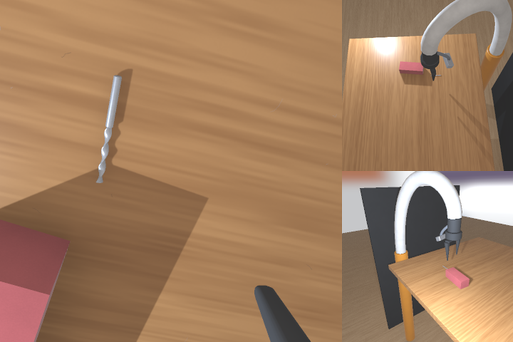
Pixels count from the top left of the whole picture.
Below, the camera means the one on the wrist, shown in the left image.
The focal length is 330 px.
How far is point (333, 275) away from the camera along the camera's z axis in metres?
0.198

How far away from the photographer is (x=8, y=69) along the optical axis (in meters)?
0.142

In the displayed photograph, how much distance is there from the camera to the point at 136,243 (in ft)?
0.595

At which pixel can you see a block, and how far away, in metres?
(9, 276), 0.141 metres

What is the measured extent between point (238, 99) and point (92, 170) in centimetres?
7.8

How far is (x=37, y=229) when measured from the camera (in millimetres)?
174

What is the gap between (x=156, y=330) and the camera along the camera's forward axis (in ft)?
0.680

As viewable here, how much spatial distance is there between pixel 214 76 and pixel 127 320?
0.153 meters

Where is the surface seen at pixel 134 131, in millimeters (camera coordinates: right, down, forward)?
(-18, -19, 157)

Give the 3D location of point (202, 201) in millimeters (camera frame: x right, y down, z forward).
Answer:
(16, 16, 174)

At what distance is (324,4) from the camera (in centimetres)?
14.1

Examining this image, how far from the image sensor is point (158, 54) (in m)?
0.144

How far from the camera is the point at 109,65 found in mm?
144
